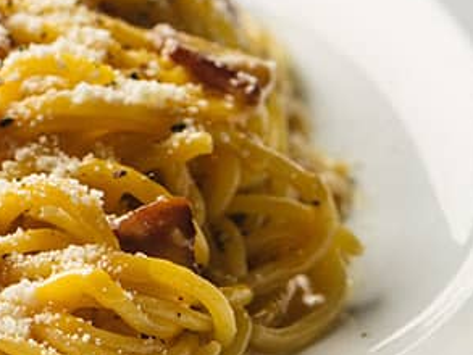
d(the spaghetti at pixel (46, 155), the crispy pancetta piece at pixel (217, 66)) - 48 mm
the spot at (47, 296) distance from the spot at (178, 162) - 50 mm
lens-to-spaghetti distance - 603 mm
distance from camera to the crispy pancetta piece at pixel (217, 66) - 617 mm
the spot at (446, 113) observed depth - 648 mm
